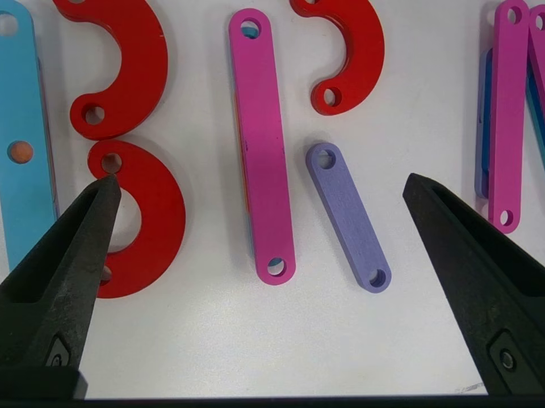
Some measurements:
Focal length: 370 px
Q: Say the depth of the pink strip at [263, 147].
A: 177 millimeters
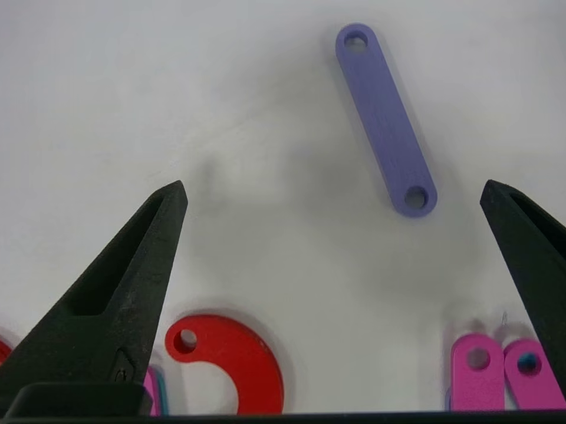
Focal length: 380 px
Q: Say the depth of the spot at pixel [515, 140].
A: 158 millimeters
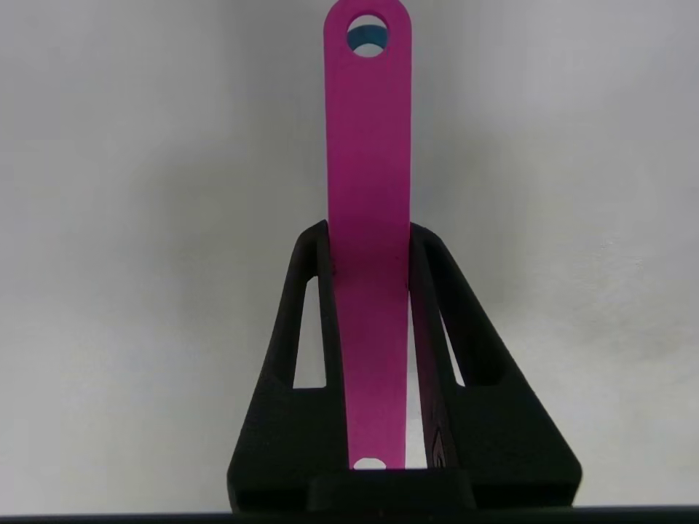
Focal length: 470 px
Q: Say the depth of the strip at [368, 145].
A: 106 millimeters
